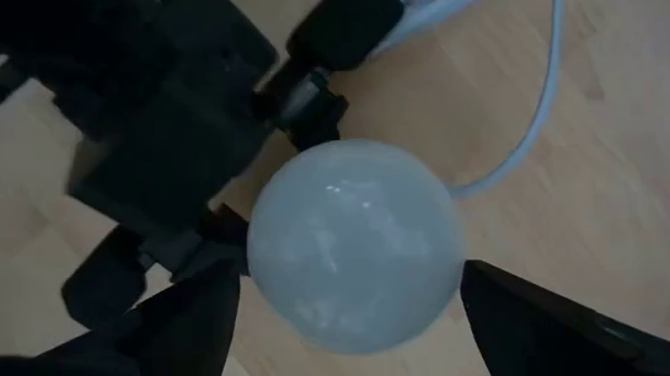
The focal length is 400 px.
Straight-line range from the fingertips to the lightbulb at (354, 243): 1.9 centimeters.
